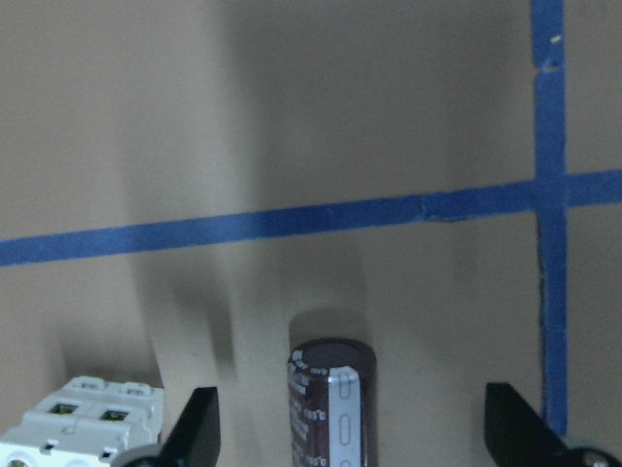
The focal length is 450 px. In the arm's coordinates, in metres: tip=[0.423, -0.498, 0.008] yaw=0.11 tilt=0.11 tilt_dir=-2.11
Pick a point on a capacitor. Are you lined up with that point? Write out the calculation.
Capacitor: at (330, 399)
Where the gripper would land: (348, 396)
Error right in the image: about -0.006 m
Error up in the image: about 0.010 m
Image right, in the arm's axes = (cos(yaw), sin(yaw)) = (cos(0.11), sin(0.11)) = (0.994, 0.110)
Image up, in the arm's axes = (-sin(yaw), cos(yaw)) = (-0.110, 0.994)
Move = error right * image right + error up * image up = -0.006 * (0.994, 0.110) + 0.010 * (-0.110, 0.994) = (-0.007, 0.009) m
Goal = tip + move = (0.423, -0.498) + (-0.007, 0.009) = (0.416, -0.489) m
Length of the move = sqrt((-0.007)^2 + 0.009^2) = 0.011 m
Lined up (within 0.02 m)? 0.011 < 0.02, so yes
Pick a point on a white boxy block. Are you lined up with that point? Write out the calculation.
White boxy block: at (79, 423)
Where the gripper would land: (348, 396)
Error right in the image: about -0.088 m
Error up in the image: about 0.000 m
Image right, in the arm's axes = (cos(yaw), sin(yaw)) = (cos(0.11), sin(0.11)) = (0.994, 0.110)
Image up, in the arm's axes = (-sin(yaw), cos(yaw)) = (-0.110, 0.994)
Move = error right * image right + error up * image up = -0.088 * (0.994, 0.110) + 0.000 * (-0.110, 0.994) = (-0.087, -0.010) m
Goal = tip + move = (0.423, -0.498) + (-0.087, -0.010) = (0.336, -0.508) m
Length of the move = sqrt((-0.087)^2 + (-0.010)^2) = 0.088 m
Lined up (within 0.02 m)? 0.088 >= 0.02, so no
